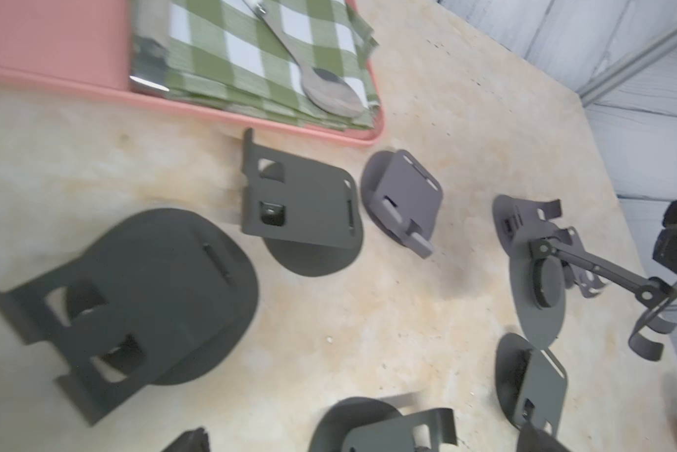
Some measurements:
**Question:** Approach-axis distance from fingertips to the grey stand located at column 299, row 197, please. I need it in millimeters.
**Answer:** about 139mm

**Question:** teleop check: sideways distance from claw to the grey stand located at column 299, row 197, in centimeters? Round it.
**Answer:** left 3cm

